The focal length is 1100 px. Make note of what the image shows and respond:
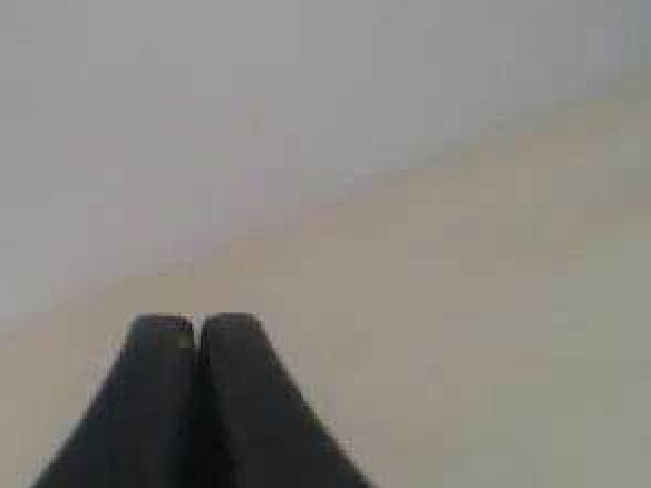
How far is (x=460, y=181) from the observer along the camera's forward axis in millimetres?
690

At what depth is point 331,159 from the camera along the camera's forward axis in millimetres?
699

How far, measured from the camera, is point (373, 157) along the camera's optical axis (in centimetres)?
70.7

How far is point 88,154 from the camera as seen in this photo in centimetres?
65.3

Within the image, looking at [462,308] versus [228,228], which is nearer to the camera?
[462,308]

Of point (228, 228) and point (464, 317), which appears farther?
point (228, 228)

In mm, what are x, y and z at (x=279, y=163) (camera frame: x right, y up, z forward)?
(-28, 50, 691)

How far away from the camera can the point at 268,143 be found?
682 mm

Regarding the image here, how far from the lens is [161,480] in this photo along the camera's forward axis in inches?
3.39

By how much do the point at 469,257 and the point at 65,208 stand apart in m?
0.24

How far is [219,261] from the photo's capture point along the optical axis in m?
0.69

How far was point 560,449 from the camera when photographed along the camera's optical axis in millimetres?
496

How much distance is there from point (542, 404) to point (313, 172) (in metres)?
0.24

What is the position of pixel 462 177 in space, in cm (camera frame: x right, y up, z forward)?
(8.4, 4.2, 69.4)

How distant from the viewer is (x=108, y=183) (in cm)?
66.7

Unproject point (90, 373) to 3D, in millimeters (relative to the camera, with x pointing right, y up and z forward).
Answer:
(-134, -74, 630)

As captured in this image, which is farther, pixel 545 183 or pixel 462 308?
pixel 545 183

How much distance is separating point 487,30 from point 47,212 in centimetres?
29.3

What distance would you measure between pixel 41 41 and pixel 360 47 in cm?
19.2

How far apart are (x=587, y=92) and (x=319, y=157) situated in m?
0.18

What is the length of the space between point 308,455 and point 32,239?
2.002ft
